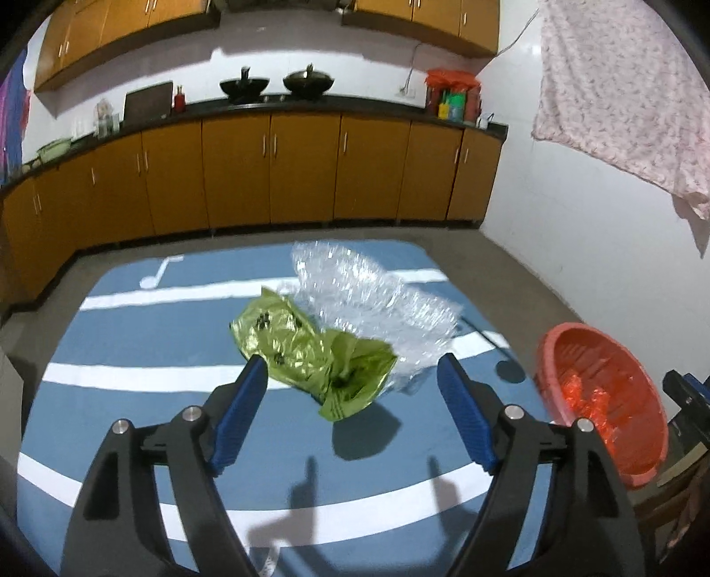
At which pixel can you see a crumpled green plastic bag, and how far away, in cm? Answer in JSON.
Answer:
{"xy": [315, 355], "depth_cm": 20.7}

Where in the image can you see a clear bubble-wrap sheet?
(377,302)

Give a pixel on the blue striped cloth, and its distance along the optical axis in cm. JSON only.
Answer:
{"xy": [133, 355], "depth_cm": 19.7}

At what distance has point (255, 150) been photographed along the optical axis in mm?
1227

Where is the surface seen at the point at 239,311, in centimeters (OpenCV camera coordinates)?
(-12.1, 2.2, 27.0)

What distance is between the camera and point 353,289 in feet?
0.90

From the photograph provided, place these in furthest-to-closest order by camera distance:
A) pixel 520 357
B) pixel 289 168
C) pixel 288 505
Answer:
pixel 289 168 > pixel 520 357 > pixel 288 505

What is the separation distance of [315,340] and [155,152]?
153.0cm

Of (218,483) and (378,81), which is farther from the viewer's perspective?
(378,81)

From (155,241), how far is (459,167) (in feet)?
6.62

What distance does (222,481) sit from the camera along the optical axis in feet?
0.43

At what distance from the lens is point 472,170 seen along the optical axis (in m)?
1.60

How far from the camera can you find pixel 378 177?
1510 mm

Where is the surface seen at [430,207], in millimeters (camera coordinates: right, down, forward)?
(507, -561, 1717)

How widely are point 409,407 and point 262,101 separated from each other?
5.329ft

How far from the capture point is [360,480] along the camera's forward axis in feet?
0.49

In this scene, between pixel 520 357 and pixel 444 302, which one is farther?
pixel 520 357

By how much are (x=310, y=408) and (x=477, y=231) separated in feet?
6.73

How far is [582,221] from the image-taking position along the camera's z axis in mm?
1061

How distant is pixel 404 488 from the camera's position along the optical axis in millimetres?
144
